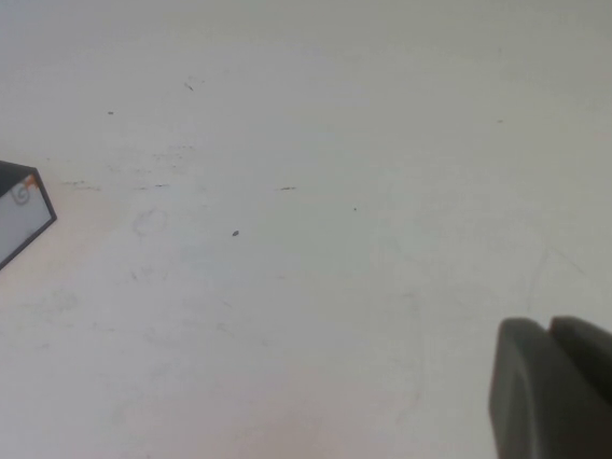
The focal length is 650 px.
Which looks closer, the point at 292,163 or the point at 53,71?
the point at 292,163

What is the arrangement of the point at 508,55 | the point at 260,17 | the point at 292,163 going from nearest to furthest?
the point at 292,163, the point at 508,55, the point at 260,17

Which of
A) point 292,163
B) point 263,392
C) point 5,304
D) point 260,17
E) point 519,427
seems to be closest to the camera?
point 519,427

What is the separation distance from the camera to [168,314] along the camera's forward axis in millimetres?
318

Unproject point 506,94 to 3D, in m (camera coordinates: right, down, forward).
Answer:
(0.137, -0.092, 0.452)

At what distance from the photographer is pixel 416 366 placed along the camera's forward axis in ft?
0.922

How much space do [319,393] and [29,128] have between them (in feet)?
1.061

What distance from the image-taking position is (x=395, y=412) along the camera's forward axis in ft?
0.867

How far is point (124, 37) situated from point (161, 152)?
209 millimetres

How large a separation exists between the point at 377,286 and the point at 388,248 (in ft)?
0.094

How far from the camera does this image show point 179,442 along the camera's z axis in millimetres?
262

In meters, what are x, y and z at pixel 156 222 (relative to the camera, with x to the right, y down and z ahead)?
(-0.086, -0.004, 0.377)

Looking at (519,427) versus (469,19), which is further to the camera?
(469,19)

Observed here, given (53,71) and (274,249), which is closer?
(274,249)

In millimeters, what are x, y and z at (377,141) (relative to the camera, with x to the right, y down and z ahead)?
(46, -56, 422)

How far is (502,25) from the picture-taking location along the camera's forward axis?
53.7 centimetres

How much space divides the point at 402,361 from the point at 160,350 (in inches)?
4.36

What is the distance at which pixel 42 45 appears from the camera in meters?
0.596

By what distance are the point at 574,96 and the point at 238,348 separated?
0.291 metres

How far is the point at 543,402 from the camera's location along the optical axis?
0.082 m

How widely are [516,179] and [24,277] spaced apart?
27.8cm

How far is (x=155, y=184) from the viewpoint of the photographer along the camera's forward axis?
407 millimetres

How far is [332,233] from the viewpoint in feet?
1.165
